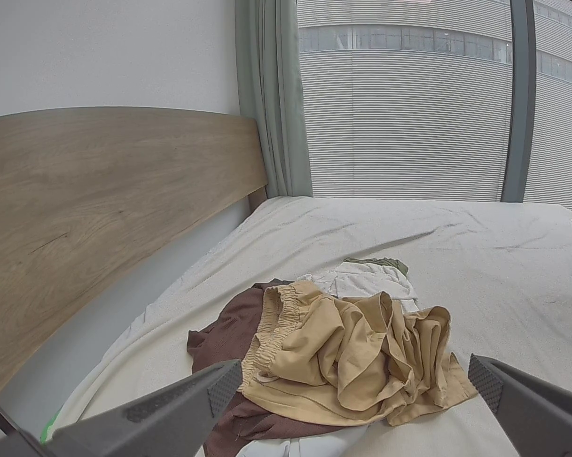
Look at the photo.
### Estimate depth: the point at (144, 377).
38.0 cm.

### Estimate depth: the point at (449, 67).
108.4 cm.

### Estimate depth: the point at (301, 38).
127.5 cm.

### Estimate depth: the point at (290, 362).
28.4 cm.

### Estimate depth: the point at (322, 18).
120.0 cm.

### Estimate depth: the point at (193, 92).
92.8 cm.

